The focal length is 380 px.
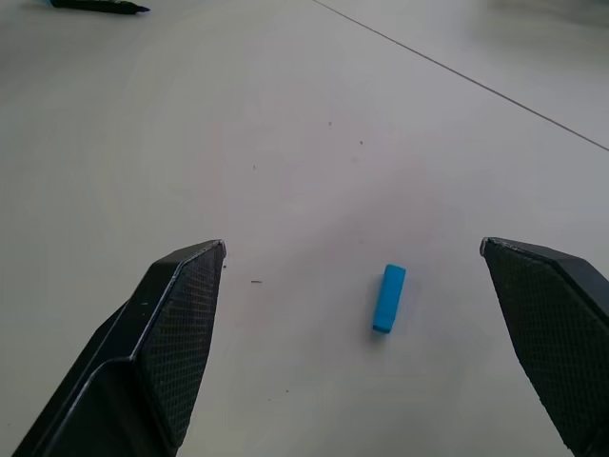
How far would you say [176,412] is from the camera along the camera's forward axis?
67mm

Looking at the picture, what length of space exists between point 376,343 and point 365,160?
123mm

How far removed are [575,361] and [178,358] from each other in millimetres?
72

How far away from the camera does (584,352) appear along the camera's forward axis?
6.4cm

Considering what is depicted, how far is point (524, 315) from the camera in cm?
8.2

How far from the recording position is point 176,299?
70mm

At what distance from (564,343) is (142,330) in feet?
0.246

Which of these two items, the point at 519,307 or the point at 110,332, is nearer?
the point at 110,332

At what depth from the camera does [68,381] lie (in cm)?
5.4

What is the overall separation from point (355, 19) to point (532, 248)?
1.035ft

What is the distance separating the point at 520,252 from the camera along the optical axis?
0.086 metres

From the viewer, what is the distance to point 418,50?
30.8 centimetres

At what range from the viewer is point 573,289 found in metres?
0.068

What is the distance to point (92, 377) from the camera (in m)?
0.054

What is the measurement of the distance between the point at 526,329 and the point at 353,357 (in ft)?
0.282

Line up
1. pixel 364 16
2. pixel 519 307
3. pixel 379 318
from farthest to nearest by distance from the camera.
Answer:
pixel 364 16
pixel 379 318
pixel 519 307

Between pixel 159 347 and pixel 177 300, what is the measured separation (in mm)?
10

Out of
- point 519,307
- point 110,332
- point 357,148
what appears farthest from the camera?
point 357,148

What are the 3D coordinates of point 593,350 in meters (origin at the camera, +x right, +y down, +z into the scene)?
(0.049, 0.021, 0.062)

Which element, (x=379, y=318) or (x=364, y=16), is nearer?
(x=379, y=318)

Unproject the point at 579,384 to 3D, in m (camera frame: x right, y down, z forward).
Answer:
(0.049, 0.027, 0.065)

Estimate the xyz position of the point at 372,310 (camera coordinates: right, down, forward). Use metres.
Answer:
(0.033, 0.038, 0.171)
